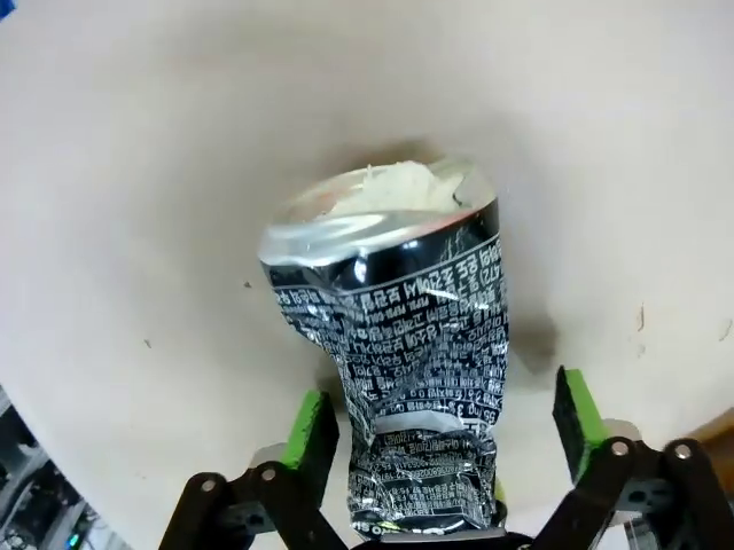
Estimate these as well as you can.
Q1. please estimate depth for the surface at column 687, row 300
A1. about 5.2 in

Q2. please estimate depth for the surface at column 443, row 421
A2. about 4.0 in

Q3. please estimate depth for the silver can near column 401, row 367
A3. about 3.6 in

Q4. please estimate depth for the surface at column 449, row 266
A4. about 3.2 in

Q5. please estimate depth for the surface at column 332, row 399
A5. about 5.9 in

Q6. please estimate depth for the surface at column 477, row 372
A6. about 3.8 in

